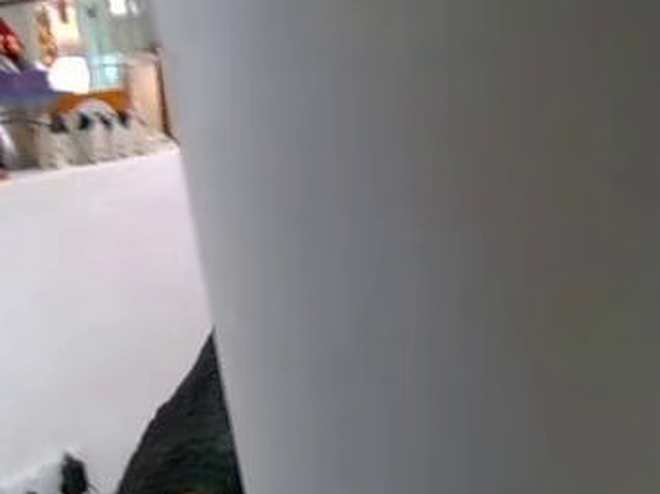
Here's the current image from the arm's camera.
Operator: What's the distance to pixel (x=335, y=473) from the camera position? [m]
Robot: 0.061 m.
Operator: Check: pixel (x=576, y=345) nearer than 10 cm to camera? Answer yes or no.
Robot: Yes.
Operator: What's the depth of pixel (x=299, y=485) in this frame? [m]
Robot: 0.065 m.
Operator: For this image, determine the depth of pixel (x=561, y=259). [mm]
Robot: 48 mm.
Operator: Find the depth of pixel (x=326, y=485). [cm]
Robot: 6.3 cm.
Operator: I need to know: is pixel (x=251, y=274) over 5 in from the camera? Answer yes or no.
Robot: No.
